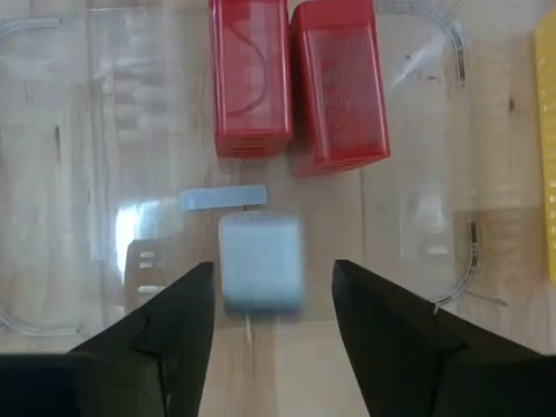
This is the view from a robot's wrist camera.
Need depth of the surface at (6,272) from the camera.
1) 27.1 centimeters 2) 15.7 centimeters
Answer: 2
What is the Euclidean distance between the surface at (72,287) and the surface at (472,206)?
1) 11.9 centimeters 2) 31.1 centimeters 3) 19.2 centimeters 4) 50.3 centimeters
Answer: 3
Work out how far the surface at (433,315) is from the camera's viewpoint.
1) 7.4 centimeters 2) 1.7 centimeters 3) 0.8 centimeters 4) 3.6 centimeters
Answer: 1
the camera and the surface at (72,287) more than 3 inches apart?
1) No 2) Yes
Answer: 2
